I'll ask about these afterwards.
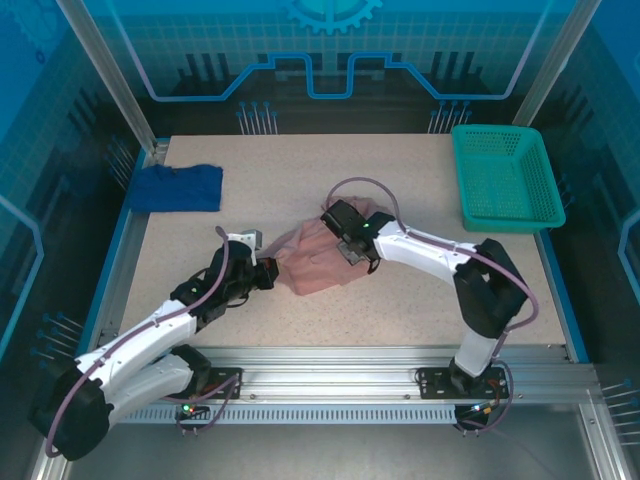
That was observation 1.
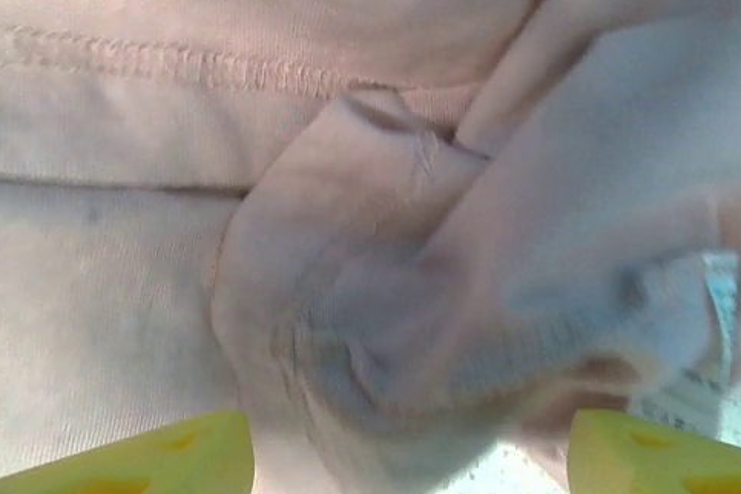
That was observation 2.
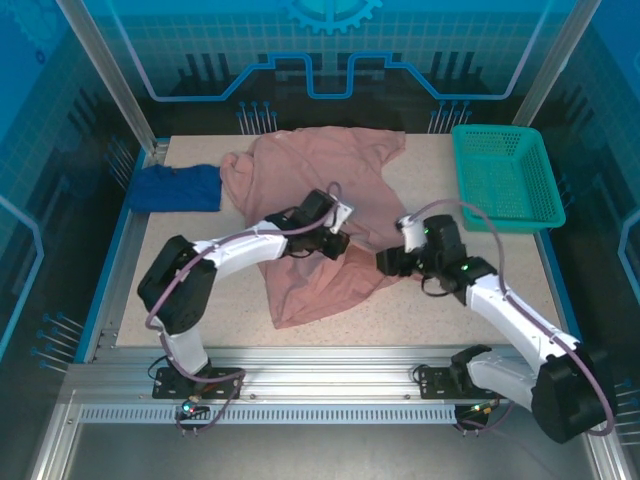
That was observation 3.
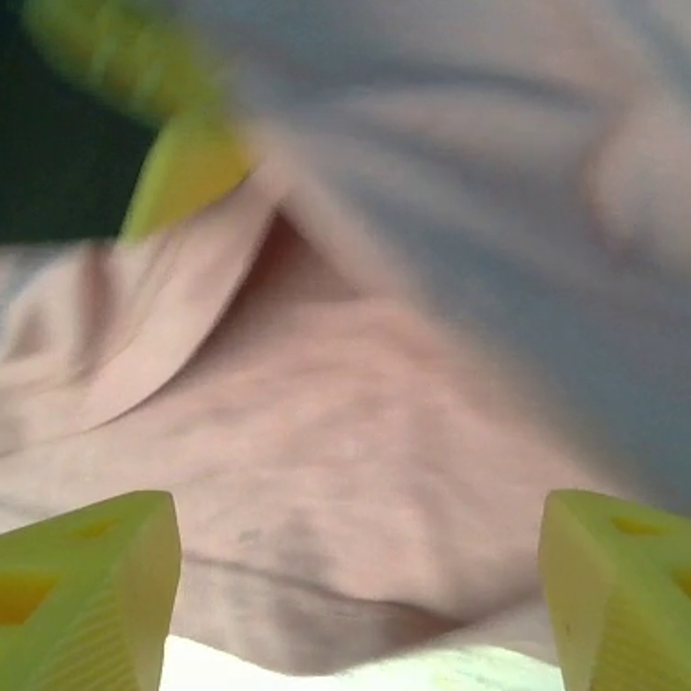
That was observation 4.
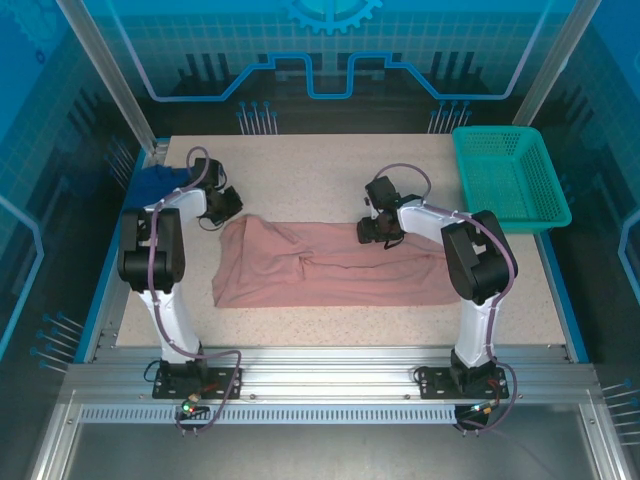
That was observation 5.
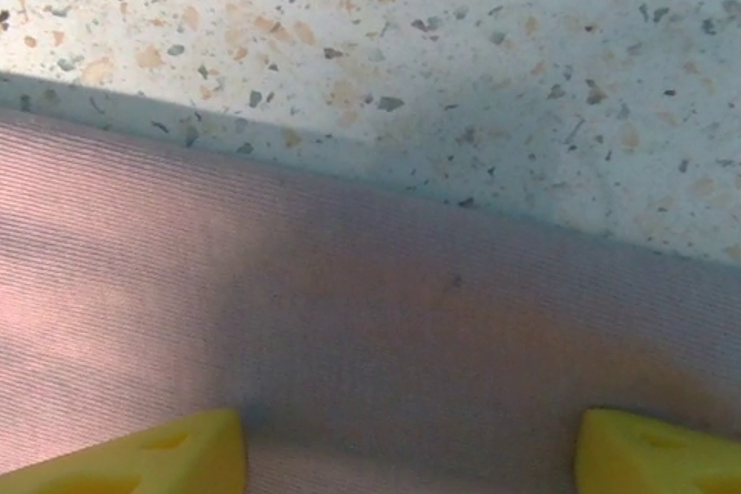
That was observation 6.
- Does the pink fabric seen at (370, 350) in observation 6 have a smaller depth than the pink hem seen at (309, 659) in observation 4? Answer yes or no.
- yes
